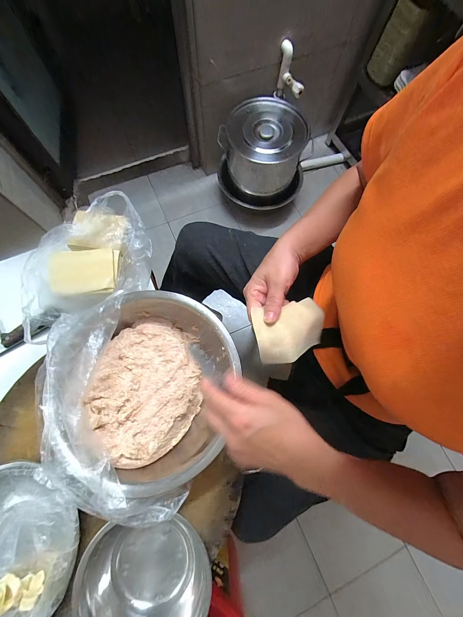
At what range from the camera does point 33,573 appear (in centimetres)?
33.5

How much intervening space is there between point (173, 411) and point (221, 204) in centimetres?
111.7

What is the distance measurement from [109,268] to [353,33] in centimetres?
142.6

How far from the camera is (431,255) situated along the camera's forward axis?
19.6cm

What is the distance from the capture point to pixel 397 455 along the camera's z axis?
1.366 ft

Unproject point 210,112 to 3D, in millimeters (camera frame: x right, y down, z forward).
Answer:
(-93, -869, 1071)

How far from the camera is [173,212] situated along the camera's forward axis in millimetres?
1185

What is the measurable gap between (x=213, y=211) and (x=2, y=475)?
1.175 m

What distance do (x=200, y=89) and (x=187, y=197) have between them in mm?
415

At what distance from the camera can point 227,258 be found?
0.513 metres

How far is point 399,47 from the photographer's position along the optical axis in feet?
2.760

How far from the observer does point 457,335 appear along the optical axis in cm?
18.2

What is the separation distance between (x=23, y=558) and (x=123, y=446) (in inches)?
8.91

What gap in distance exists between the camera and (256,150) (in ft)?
2.947

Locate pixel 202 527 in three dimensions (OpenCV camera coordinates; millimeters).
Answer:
(-43, 327, 359)

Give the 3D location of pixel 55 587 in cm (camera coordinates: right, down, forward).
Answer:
(-22.2, 35.2, 30.4)

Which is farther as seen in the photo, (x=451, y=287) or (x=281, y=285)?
(x=281, y=285)

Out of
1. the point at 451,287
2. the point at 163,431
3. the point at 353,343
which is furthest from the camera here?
the point at 163,431

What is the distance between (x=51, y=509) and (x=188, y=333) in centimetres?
31.8

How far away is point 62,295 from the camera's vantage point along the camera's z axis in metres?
0.405

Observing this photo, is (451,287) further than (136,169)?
No

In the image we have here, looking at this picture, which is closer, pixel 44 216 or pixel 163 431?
pixel 163 431

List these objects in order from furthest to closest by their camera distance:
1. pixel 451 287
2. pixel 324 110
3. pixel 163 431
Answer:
pixel 324 110 → pixel 163 431 → pixel 451 287
